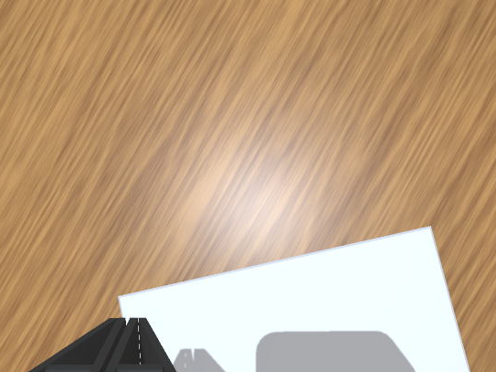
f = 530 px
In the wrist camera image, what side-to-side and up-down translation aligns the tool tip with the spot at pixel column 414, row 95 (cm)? right by 11.0 and up by 4.5
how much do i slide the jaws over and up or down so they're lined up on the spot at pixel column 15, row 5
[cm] left by 8.9 and up by 8.9
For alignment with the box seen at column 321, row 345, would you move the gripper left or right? right
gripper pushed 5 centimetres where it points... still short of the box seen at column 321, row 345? Yes
